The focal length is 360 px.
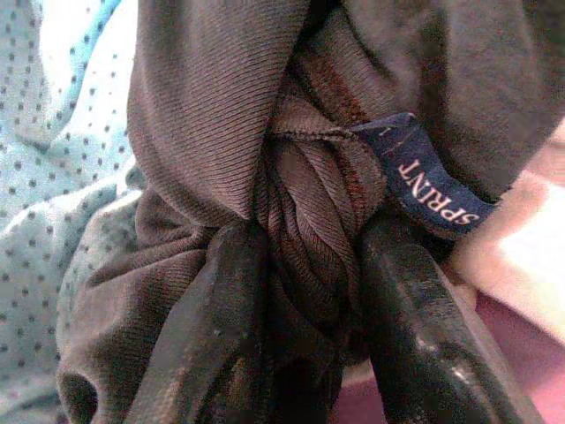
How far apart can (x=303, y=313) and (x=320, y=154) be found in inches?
1.55

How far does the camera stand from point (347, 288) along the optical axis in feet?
0.281

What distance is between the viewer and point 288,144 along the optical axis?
3.41 inches

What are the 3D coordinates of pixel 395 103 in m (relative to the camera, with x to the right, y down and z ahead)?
(0.026, -0.024, 0.083)

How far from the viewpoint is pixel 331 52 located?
0.086 metres

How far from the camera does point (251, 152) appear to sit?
0.081 meters

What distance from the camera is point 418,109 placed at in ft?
0.270

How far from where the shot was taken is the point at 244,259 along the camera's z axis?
0.251 feet

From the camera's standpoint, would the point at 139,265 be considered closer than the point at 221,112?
No

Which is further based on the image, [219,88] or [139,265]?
[139,265]

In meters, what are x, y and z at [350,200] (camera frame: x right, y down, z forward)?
(0.016, -0.002, 0.083)

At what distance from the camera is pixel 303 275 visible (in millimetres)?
87

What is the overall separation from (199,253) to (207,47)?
0.052 meters

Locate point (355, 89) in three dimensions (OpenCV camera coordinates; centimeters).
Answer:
(1.7, -2.8, 8.5)

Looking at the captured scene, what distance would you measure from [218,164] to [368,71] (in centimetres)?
4.2

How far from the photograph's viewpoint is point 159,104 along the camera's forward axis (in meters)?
0.088

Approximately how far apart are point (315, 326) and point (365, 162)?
0.138ft

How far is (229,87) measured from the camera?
0.077 m

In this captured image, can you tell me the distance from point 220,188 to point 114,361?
1.81 inches

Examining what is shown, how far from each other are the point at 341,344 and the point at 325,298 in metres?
0.014
